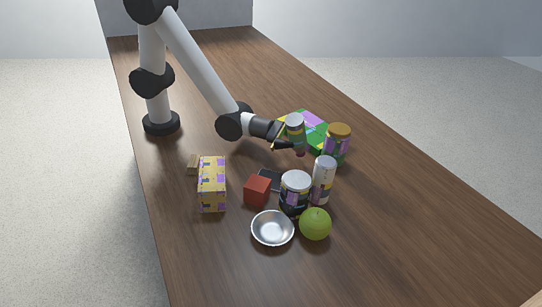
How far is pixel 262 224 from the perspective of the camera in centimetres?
71.7

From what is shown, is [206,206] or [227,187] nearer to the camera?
[206,206]

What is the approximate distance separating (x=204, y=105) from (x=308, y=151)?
1.481 ft

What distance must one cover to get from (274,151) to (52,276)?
49.67 inches

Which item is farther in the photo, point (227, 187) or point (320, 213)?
point (227, 187)

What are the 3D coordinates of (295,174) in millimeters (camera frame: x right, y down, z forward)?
(59, 51, 706)

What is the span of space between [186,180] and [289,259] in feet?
1.181

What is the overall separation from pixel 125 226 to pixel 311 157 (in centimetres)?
121.6

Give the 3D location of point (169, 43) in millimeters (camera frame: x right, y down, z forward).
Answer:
(-265, -287, 778)

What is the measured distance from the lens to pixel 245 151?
935mm

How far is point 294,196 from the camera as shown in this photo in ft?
2.233

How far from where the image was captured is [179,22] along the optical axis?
0.771 metres

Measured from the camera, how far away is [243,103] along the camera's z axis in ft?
3.068

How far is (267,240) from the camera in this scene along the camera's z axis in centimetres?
68.5

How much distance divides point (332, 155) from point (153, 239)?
115.7cm

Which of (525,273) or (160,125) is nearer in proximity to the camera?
(525,273)

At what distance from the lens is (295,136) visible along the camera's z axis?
80.1cm

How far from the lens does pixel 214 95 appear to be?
852 millimetres

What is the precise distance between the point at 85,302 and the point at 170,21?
4.154ft

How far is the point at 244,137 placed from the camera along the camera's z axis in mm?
995

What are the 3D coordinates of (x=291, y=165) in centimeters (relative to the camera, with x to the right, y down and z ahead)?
(6.1, 3.8, 89.7)
